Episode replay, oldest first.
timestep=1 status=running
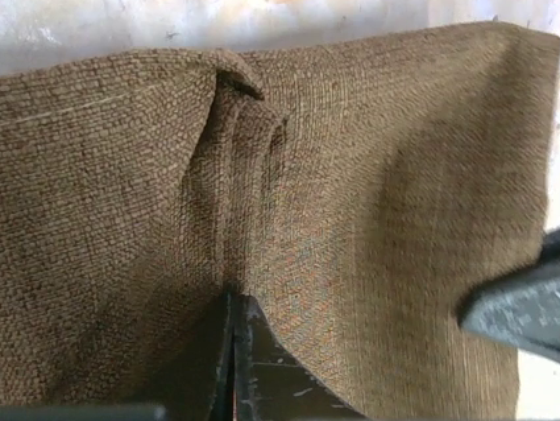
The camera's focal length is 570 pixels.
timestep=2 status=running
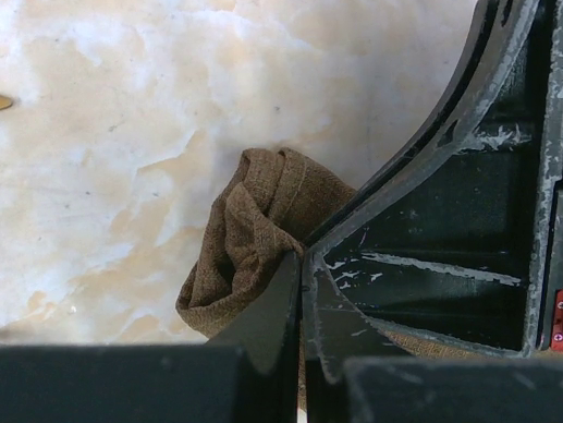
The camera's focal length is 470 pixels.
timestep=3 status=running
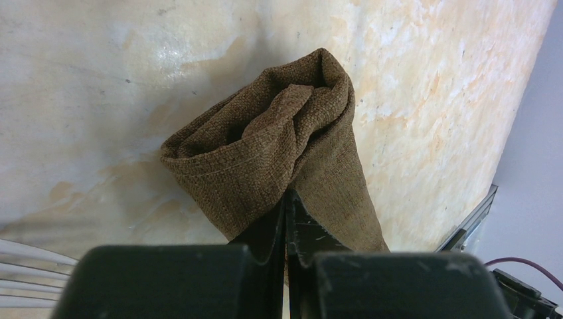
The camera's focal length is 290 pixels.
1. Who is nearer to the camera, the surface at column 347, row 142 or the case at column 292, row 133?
case at column 292, row 133
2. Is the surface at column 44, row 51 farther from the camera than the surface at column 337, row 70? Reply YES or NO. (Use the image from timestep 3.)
NO
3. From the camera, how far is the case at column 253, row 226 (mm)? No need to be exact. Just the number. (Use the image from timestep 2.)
157
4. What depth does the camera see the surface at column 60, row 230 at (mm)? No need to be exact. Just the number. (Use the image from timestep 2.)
168
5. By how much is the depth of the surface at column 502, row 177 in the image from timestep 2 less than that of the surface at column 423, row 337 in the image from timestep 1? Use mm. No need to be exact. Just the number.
39
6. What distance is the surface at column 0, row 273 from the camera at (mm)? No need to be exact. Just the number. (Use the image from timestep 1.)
103
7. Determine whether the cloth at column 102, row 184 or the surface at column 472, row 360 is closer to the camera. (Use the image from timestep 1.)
cloth at column 102, row 184
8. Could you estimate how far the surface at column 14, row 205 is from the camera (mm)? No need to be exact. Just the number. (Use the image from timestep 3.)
83
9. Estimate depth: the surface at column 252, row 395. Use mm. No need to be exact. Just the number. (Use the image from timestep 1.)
82
